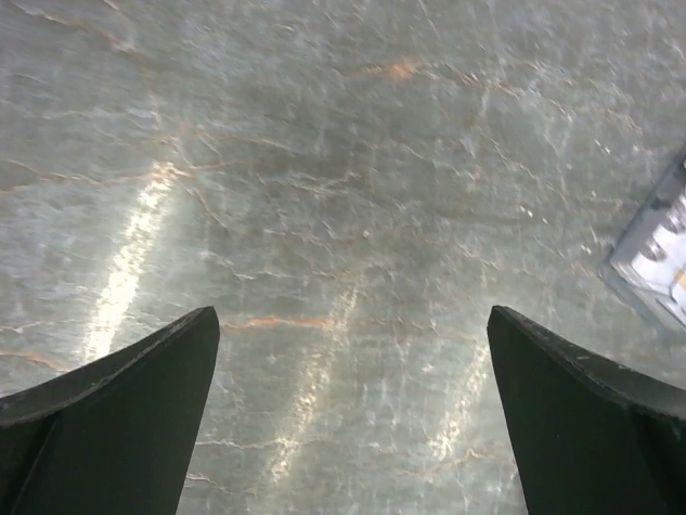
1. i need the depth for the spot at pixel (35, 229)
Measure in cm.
25.9
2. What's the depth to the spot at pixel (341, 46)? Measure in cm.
28.1
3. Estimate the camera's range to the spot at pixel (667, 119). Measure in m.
0.344
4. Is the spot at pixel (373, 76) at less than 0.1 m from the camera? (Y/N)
N
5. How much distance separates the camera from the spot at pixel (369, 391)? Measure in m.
0.322
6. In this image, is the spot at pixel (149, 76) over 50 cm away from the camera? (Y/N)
N
